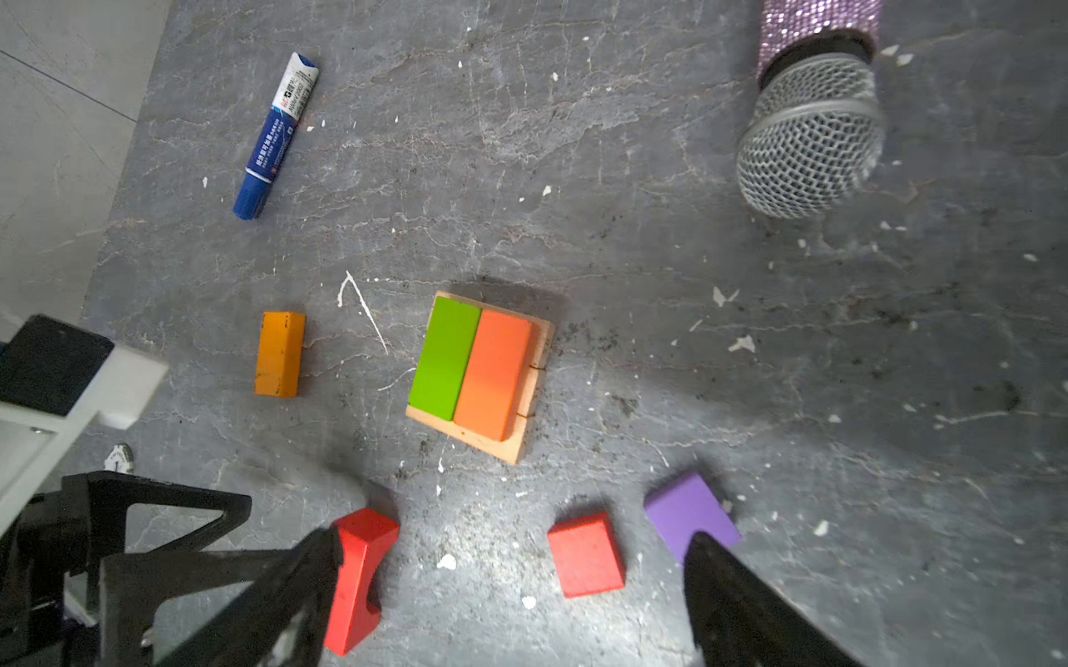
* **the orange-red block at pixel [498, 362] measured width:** 3.0 cm
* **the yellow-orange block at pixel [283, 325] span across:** 3.0 cm
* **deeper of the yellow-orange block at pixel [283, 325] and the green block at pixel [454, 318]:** The yellow-orange block
